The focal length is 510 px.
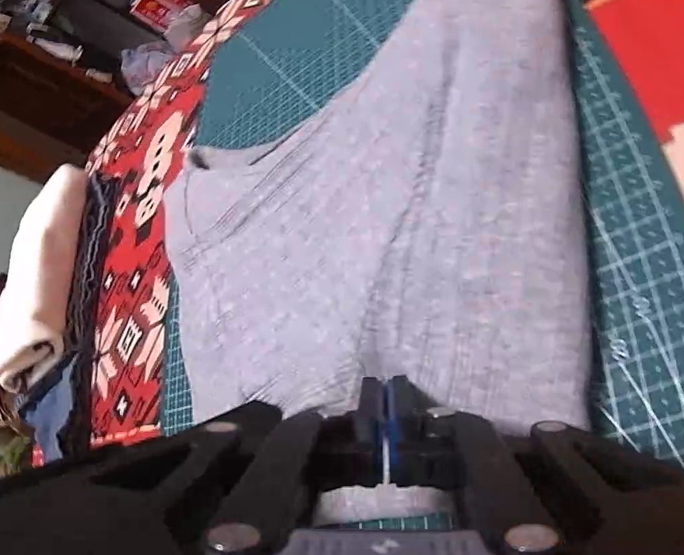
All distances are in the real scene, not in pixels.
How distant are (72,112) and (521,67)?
9.514ft

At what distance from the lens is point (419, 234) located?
16.8 centimetres

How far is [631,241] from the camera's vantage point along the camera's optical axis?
138 millimetres

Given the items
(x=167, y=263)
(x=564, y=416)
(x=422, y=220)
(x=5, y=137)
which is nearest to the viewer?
(x=564, y=416)

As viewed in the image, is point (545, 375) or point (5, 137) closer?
point (545, 375)

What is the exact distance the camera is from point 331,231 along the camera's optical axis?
0.209 metres

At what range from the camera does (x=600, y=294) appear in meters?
0.140

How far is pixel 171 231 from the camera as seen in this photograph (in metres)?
0.307

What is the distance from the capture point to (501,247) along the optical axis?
5.79 inches

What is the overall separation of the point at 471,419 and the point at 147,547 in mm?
67

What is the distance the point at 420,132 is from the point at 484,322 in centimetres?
7.8

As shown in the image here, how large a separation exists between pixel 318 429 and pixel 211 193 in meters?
0.213

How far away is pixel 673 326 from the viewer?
12.1cm

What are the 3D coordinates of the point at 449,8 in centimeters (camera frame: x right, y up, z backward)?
(4.3, 11.2, -18.7)

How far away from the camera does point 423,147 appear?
0.584 feet

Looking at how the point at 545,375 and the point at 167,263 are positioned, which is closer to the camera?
the point at 545,375

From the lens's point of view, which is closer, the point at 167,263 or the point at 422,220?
the point at 422,220

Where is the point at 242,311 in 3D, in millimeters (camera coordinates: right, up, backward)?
(-45, -15, -228)

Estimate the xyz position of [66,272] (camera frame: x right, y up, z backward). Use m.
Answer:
(-0.265, 0.004, -0.437)

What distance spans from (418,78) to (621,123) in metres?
0.081

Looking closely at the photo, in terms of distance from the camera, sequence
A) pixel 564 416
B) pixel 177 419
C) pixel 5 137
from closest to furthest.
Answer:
pixel 564 416, pixel 177 419, pixel 5 137

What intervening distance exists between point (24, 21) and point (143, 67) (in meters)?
0.645

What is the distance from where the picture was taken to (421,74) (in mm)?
189
